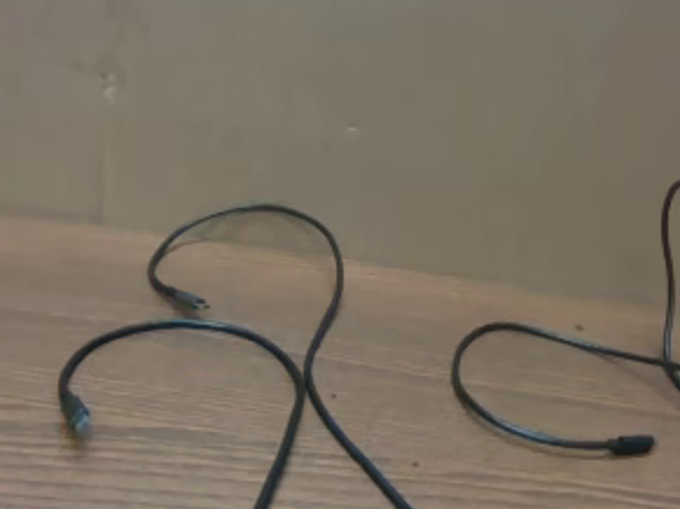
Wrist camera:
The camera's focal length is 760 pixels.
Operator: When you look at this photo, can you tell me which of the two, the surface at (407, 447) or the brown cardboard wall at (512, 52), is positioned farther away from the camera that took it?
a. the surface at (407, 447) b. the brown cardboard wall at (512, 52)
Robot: b.
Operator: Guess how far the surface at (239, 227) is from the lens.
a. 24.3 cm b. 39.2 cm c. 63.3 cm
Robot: c.
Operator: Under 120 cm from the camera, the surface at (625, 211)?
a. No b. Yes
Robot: b.
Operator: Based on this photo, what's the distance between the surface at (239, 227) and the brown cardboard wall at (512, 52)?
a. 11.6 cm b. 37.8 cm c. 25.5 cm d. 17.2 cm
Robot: c.
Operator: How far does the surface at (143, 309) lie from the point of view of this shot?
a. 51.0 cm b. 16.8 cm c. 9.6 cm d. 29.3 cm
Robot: a.
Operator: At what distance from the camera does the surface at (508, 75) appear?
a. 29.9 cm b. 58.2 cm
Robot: b.
